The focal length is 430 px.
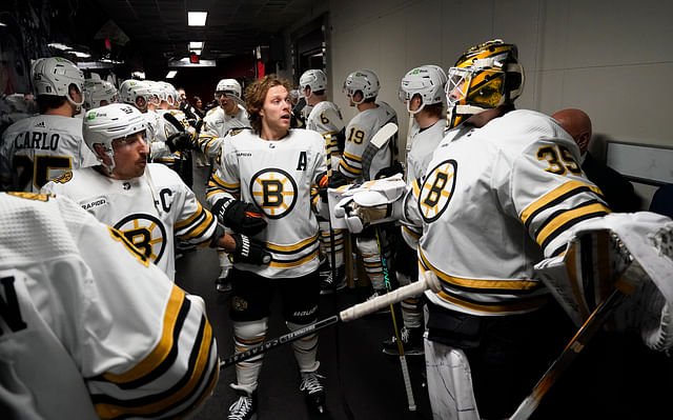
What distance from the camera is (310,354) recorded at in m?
2.55

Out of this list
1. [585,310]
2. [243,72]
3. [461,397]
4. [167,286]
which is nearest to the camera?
[167,286]

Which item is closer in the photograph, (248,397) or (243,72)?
(248,397)

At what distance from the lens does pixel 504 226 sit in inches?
54.4

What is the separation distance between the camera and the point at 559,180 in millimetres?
1152

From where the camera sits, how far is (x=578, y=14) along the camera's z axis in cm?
261

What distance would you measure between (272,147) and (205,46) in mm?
14048

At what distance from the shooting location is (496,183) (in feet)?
4.29

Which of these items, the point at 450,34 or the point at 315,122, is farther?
the point at 315,122

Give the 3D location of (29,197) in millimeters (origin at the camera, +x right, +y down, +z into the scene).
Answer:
(-511, -21, 711)

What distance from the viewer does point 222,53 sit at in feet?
55.3

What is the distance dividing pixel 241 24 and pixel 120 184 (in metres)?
9.86

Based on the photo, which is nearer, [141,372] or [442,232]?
[141,372]

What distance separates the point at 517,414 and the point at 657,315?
1.58 feet

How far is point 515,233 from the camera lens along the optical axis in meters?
1.39

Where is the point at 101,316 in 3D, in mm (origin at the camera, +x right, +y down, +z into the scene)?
(-375, 169, 681)

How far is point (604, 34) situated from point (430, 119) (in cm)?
114

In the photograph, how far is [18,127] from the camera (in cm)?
274

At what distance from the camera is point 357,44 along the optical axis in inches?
260

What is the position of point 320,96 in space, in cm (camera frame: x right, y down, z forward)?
(-22, -152, 570)

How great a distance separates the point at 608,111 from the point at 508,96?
4.08 feet

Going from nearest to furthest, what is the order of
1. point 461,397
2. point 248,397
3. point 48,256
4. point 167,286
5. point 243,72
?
point 48,256 < point 167,286 < point 461,397 < point 248,397 < point 243,72

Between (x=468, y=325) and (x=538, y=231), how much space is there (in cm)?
47
